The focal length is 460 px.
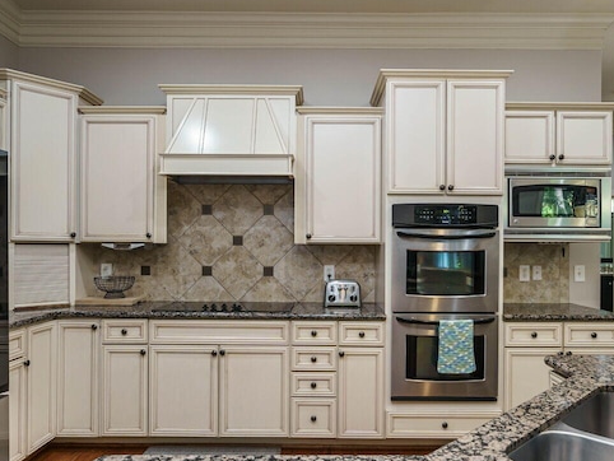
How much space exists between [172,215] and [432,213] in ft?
6.38

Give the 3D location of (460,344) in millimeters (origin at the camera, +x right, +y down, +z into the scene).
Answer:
(955, 704, 2887)

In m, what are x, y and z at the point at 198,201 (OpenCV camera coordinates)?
(-0.83, -0.23, 3.60)

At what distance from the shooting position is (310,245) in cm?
355

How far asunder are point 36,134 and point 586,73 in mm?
3986

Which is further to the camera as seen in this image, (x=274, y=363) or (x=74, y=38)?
(x=74, y=38)

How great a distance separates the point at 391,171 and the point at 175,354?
1.81 metres

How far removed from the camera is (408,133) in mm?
2946

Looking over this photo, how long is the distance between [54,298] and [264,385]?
1525mm

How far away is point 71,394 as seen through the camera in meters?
3.07

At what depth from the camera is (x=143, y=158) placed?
10.7 ft

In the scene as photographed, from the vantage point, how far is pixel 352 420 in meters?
3.00

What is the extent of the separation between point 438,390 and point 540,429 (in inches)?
76.4

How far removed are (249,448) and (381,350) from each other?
1.06 m

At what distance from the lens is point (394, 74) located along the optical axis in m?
2.92

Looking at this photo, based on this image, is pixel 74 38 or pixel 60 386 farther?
pixel 74 38

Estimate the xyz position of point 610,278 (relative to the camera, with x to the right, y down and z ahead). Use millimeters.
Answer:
(4210, 658, 6305)

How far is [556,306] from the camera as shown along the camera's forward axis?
11.1 ft

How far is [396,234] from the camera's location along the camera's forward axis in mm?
2938

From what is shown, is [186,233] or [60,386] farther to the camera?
[186,233]

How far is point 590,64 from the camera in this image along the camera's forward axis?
11.3 ft
